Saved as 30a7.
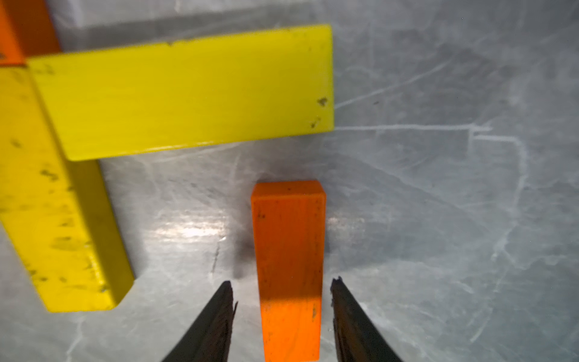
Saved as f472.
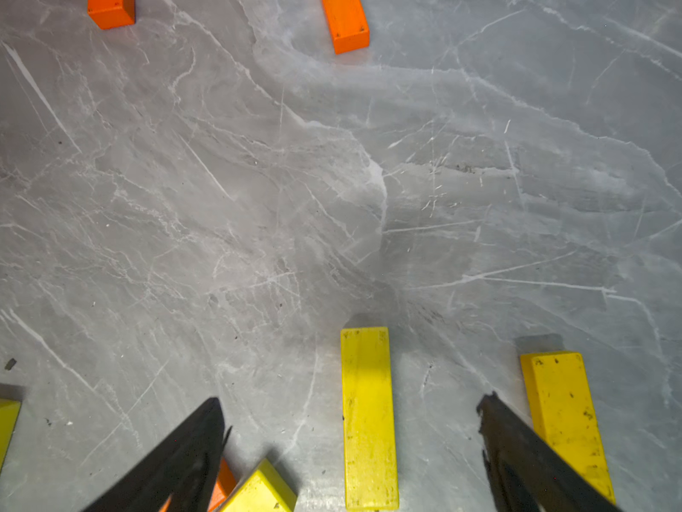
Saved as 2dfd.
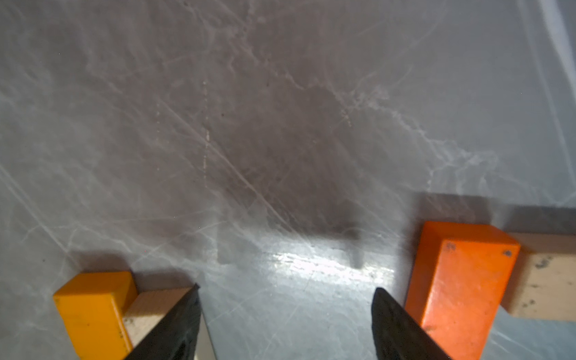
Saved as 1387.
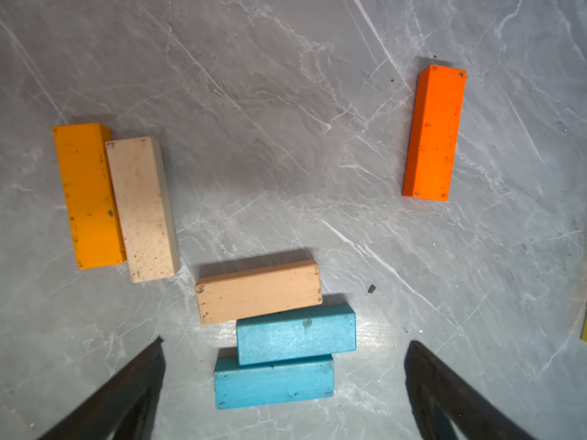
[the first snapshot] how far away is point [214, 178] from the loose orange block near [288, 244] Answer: 41 mm
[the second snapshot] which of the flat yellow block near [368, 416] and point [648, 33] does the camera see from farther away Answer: Point [648, 33]
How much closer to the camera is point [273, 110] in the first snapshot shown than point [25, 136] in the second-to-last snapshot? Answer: 30 mm
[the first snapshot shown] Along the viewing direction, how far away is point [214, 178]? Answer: 88 mm
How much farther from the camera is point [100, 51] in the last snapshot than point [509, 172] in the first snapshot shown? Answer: 68 mm
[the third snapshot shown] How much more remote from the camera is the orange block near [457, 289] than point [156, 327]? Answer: 22 mm
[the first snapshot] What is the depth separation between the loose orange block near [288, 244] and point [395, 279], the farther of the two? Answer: 27 mm
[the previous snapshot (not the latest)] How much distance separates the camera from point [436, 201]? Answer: 97 mm
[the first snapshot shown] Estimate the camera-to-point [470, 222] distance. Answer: 100 mm
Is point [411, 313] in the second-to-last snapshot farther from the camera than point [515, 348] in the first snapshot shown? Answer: Nope
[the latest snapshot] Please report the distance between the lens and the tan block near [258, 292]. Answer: 178 mm
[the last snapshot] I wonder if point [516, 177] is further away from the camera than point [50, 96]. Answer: Yep
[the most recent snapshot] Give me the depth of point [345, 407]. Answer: 213 mm
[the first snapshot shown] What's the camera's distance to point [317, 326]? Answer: 97 mm
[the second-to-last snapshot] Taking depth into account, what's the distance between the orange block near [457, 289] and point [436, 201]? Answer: 33 mm
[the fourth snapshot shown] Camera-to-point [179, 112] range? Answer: 170 mm
